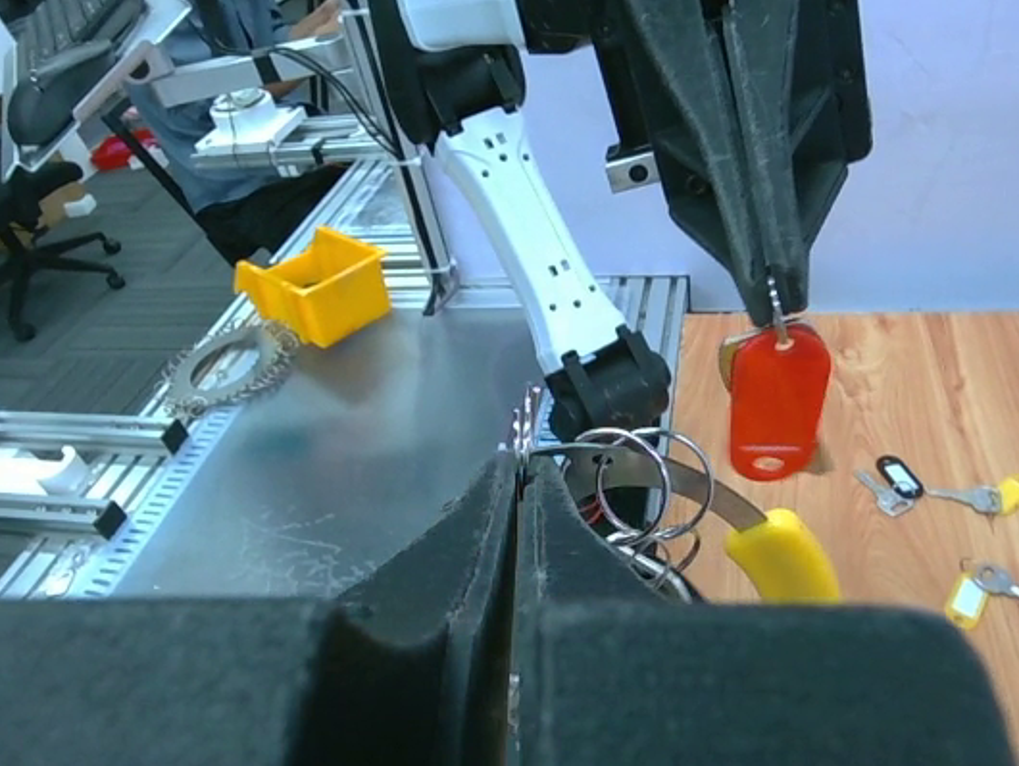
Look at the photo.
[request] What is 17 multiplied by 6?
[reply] One hundred and two
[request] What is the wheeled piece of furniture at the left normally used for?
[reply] It is an office chair, normally used for sitting on at a desk.
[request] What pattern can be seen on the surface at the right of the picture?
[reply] It has a light brown wood grain pattern.
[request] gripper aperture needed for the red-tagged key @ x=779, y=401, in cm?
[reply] 2.2 centimetres.
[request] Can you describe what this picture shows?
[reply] Two dark robot grippers are at work above a workspace, one holding a red key tag, with more keys and tags on a wooden surface, a yellow bin on a metal surface, and part of an office behind.
